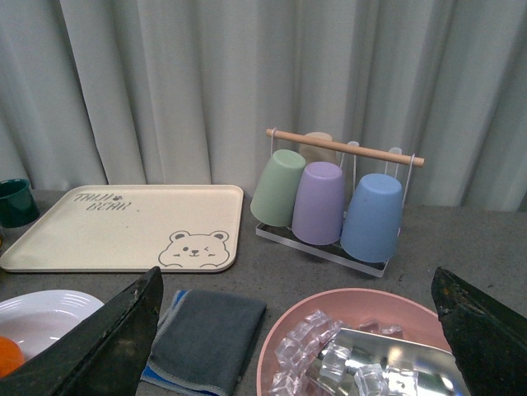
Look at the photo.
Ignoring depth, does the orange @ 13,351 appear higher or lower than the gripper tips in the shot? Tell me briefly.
The orange @ 13,351 is lower in the shot.
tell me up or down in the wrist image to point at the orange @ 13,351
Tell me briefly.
The gripper, to aim squarely at the orange @ 13,351, must move in the image down.
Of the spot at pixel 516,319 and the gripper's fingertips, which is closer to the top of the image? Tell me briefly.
The gripper's fingertips are nearer the top of the image than the spot at pixel 516,319.
